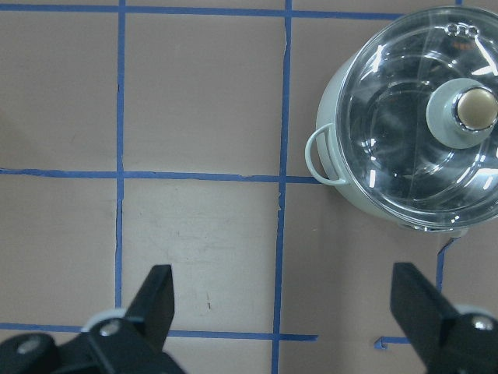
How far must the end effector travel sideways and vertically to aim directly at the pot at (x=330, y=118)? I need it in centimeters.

6.7 centimeters right; 6.1 centimeters up

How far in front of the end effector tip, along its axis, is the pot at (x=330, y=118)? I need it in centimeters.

about 27.4 centimeters

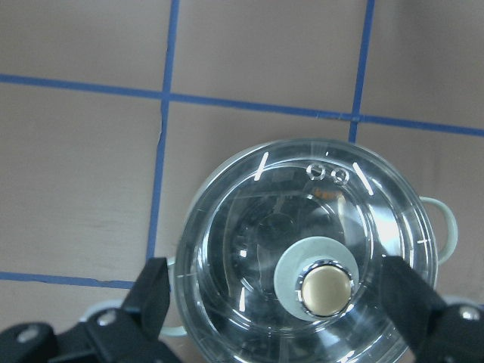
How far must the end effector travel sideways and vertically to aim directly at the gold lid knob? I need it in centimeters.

4.5 centimeters right; 6.2 centimeters down

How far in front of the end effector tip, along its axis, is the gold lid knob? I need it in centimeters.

about 9.3 centimeters

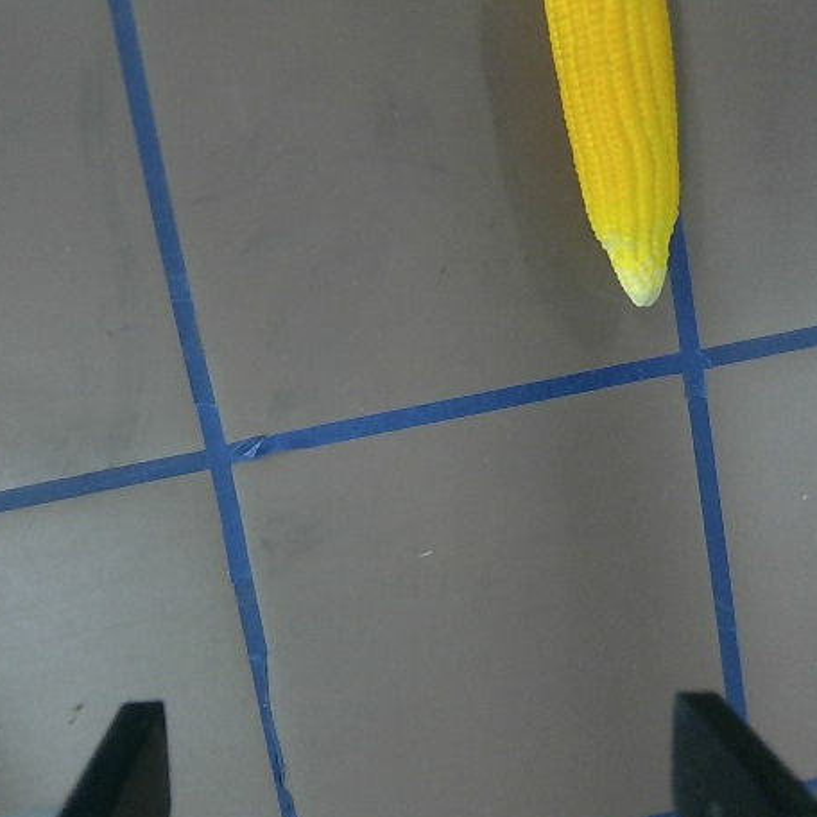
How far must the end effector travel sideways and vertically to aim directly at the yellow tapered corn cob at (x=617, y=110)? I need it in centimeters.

9.8 centimeters right; 16.7 centimeters up

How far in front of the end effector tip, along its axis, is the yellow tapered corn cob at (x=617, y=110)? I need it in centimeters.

about 21.2 centimeters

